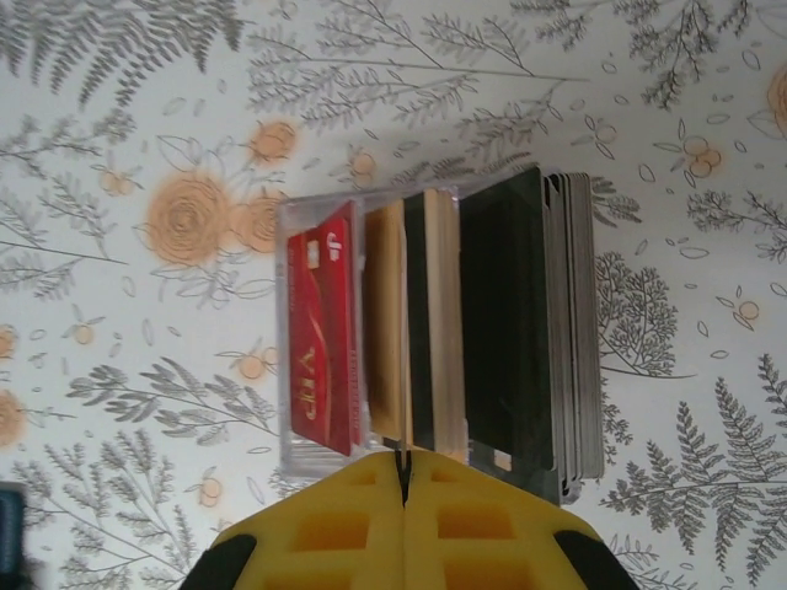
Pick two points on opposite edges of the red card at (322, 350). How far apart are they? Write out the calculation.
True size ~ 8.5 cm
Opposite edges: (320, 224), (325, 446)
Size in the image = sqrt((325 - 320)**2 + (446 - 224)**2) = 222 px
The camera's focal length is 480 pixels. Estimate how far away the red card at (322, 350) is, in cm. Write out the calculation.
Distance from the camera = focal length * true size / size in the image = 480 * 8.5 / 222 = 18.4 cm
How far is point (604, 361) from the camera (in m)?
0.203
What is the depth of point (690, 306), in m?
0.199
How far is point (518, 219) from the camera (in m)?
0.140
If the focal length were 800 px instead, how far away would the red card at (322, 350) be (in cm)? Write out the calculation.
Distance from the camera = focal length * true size / size in the image = 800 * 8.5 / 222 = 30.6 cm
